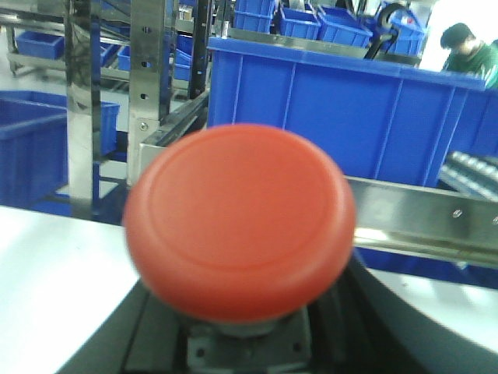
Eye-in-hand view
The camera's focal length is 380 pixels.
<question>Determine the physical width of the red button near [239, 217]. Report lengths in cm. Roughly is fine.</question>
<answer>It measures about 4 centimeters.</answer>
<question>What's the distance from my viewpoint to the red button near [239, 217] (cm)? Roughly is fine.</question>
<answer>Approximately 7 centimeters.</answer>
